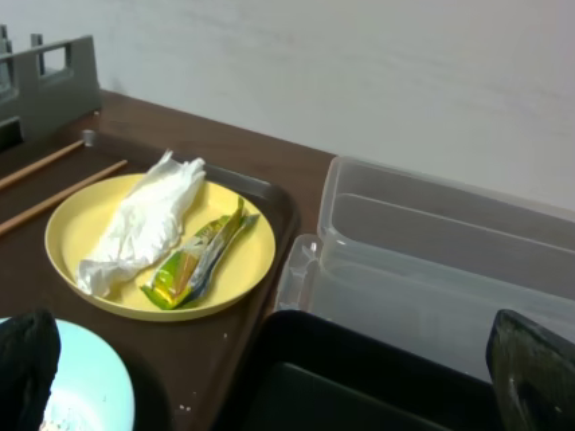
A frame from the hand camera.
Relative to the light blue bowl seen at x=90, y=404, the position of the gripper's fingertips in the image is higher.
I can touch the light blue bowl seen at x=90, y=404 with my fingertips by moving 9.4 centimetres to the left, 13.0 centimetres down and 8.9 centimetres forward.
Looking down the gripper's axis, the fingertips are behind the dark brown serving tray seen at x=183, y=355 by 14.3 centimetres.
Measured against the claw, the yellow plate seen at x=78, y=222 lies left.
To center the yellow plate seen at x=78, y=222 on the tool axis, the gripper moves 16.4 centimetres to the left and 11.1 centimetres down.
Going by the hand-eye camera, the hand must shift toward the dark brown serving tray down.
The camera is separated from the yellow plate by 37.4 centimetres.
